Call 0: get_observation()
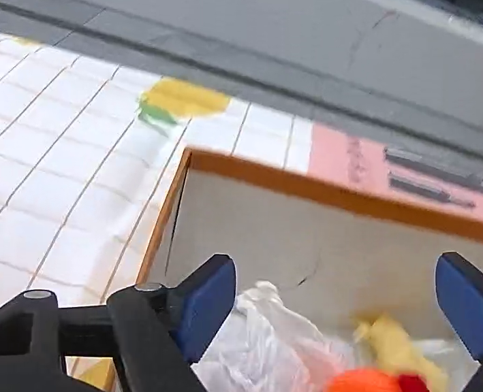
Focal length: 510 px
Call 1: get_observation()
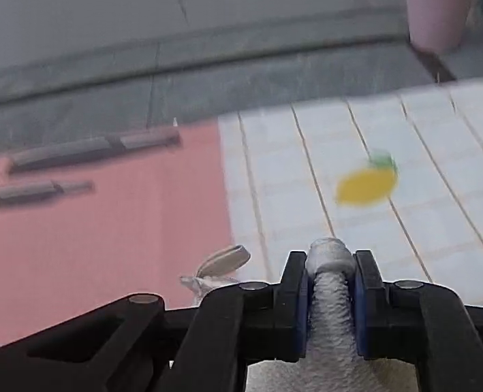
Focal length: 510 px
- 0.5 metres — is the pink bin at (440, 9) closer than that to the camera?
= no
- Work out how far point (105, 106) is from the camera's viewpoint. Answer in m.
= 1.26
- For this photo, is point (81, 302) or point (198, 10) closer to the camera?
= point (81, 302)
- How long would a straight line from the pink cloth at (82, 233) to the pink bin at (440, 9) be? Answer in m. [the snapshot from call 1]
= 1.11
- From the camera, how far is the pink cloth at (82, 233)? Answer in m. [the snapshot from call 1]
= 0.37
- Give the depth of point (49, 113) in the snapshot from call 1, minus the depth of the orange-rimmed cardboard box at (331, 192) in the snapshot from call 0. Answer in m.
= 1.02
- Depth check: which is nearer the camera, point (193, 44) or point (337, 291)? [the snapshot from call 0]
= point (337, 291)
